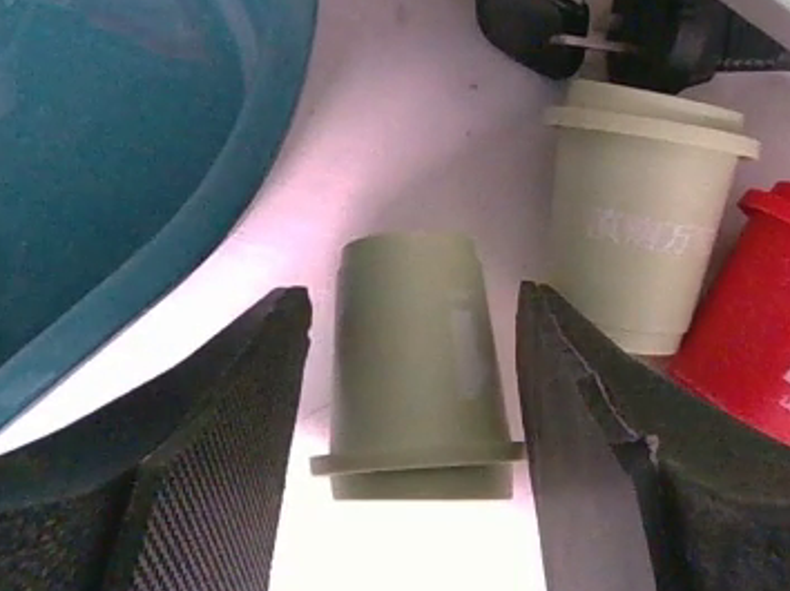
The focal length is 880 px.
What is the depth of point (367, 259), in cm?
14.6
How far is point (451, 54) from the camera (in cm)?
17.1
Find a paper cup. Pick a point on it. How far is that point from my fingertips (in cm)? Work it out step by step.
Where the fingertips would meet: at (379, 312), depth ≈ 14.9 cm
Paper cup: at (418, 402), depth ≈ 13.3 cm
Forward = object depth - fingertip depth = 13.3 - 14.9 = -1.6 cm
Right of the fingertips ≈ 0.7 cm
Down from the fingertips ≈ 1.2 cm
Total distance = √(forward² + right² + down²) = √((-1.6)² + 0.7² + 1.2²) = 2.1 cm
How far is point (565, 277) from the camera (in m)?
0.148
